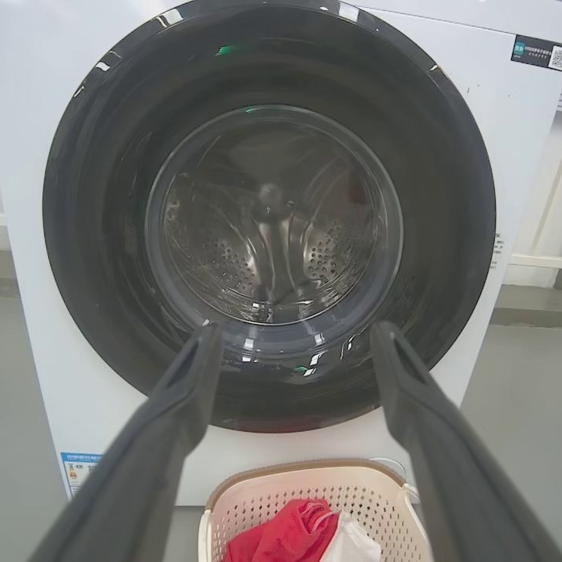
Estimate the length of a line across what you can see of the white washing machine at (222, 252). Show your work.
True size: about 57.2 cm
Edge pixels: (13, 252), (508, 252)
Size in the image = 508 - 13 = 495 px
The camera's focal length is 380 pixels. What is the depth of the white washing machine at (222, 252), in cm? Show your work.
Depth = focal length * true size / size in the image = 380 * 57.2 / 495 = 43.9 cm
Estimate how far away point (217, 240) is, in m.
0.459
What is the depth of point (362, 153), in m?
0.393
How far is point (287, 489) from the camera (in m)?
0.525
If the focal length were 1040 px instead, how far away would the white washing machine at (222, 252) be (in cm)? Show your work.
Depth = focal length * true size / size in the image = 1040 * 57.2 / 495 = 120.2 cm
